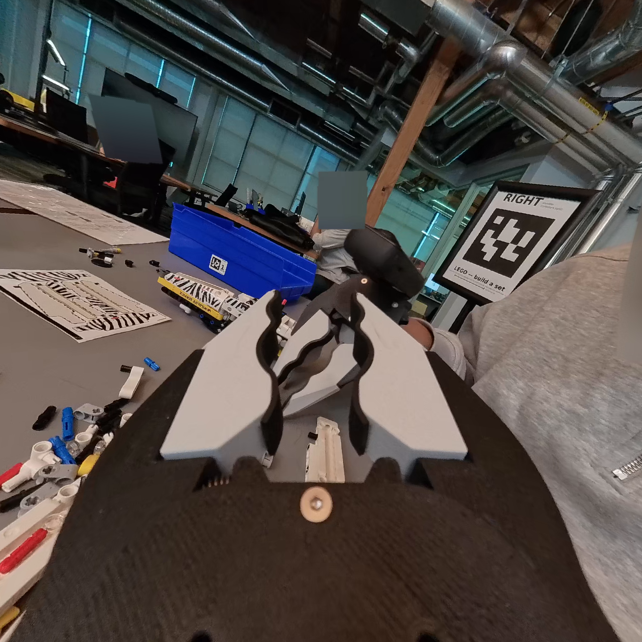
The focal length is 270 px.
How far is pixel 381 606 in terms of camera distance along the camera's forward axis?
0.039 meters

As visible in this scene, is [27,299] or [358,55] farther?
[358,55]

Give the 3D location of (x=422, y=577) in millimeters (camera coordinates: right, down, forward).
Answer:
(16, 40, 42)

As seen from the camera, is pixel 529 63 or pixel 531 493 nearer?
pixel 531 493

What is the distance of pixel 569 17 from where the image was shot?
211.6cm

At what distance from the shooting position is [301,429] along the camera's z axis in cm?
26.2

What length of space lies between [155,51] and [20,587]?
7.523 meters

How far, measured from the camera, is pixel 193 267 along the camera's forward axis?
1.870 ft

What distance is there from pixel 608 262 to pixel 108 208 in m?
2.611

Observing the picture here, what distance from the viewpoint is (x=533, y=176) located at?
2.640 m

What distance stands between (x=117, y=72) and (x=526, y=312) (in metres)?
7.360

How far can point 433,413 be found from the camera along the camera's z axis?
0.236 ft

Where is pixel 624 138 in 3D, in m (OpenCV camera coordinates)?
(2.346, -1.412, 2.085)

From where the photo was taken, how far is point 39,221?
17.17 inches

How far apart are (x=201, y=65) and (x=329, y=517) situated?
6896 mm

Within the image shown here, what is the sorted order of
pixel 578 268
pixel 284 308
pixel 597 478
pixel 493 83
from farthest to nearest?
pixel 493 83
pixel 284 308
pixel 578 268
pixel 597 478

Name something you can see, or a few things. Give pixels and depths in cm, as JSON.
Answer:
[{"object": "grey table", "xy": [52, 364], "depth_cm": 20.3}, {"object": "sign", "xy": [510, 243], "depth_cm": 67.6}, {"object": "blue bin", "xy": [236, 257], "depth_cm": 54.0}, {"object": "white Lego assembly", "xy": [324, 451], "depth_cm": 24.2}]

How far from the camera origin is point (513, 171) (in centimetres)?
302.7
